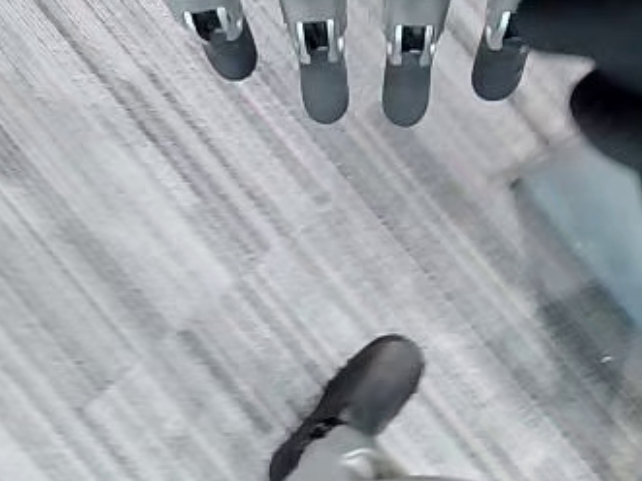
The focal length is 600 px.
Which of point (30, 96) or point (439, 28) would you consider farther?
point (30, 96)

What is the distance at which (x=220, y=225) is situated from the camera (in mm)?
590

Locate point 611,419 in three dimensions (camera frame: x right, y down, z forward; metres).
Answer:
(0.296, 0.182, 0.607)

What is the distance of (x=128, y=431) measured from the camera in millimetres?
586

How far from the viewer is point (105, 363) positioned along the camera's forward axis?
0.586 metres

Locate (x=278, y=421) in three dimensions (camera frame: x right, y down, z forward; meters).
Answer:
(-0.039, 0.171, 0.593)

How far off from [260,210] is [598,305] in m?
0.356

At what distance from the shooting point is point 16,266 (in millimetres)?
582

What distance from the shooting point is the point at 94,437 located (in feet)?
1.919

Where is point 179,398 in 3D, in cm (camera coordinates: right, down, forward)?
(-12.9, 14.6, 58.9)

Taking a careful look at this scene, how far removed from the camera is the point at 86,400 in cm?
58.5

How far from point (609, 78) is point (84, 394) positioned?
23.37 inches

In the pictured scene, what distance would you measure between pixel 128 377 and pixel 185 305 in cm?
8.0

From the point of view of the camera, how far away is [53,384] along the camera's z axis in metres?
0.583

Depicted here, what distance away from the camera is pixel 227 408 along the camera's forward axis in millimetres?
591

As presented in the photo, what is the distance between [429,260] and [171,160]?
26.8 cm

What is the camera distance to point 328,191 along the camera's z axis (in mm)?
595

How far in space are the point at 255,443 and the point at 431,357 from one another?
0.185 meters

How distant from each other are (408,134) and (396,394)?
9.86 inches

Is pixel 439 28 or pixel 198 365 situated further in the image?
pixel 198 365
